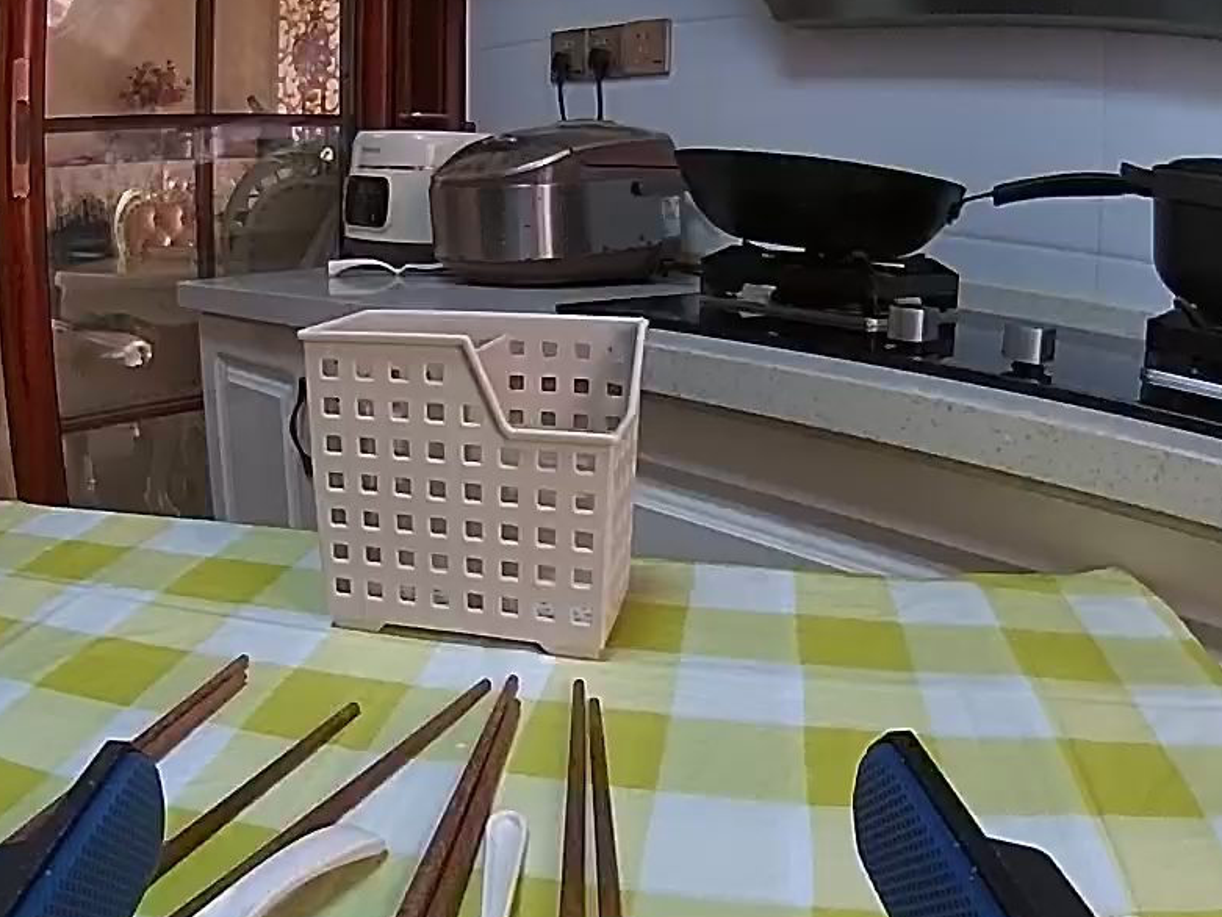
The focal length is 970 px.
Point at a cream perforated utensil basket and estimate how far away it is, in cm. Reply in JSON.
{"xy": [476, 482], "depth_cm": 43.3}
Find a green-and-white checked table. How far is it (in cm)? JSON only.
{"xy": [754, 899], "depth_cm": 28.3}
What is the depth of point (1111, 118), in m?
0.91
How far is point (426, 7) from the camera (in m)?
1.68
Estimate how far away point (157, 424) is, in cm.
163.9
